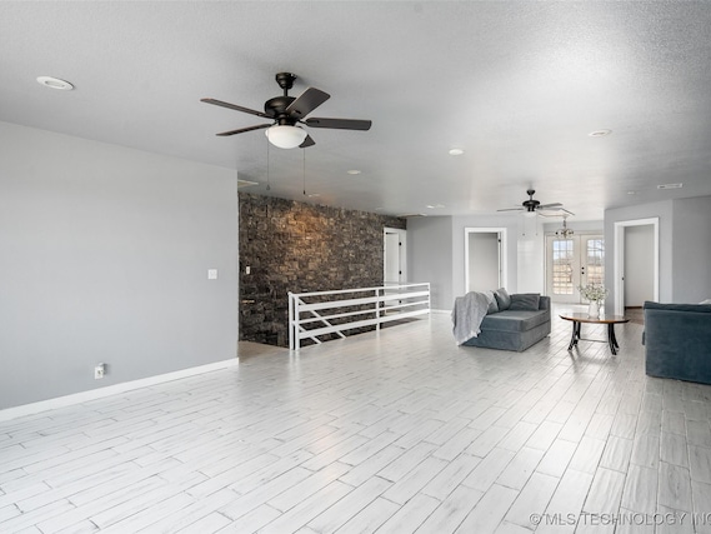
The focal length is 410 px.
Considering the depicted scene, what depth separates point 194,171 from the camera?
487 centimetres

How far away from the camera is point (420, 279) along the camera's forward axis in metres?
11.0

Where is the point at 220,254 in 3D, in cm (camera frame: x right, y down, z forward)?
(-168, -16, 516)

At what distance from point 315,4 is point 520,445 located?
297cm

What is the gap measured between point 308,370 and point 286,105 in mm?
3344

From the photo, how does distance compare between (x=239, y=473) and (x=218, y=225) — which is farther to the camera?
(x=218, y=225)

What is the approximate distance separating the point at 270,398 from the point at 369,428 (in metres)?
1.19

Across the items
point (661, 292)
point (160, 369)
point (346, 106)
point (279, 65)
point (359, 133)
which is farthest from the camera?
point (661, 292)

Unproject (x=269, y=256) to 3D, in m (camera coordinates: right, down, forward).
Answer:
(-1.52, -0.18, 7.31)

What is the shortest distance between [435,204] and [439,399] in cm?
520

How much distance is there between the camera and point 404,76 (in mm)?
2633

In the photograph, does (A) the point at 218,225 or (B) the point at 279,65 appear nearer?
(B) the point at 279,65

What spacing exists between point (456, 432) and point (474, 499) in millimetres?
909

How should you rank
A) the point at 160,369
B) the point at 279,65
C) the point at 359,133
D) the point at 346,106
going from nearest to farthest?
the point at 279,65 < the point at 346,106 < the point at 359,133 < the point at 160,369

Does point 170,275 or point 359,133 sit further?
point 170,275

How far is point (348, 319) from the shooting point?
29.9 feet

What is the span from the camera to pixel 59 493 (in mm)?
2383

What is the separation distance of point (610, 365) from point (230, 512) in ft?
15.8

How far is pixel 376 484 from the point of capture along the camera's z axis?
241 centimetres

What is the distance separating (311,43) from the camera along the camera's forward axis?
223 cm

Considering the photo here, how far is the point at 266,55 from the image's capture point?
2.37m

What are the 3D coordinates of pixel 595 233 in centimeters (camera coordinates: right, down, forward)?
(704, -99, 1208)

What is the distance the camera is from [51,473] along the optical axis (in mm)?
2620
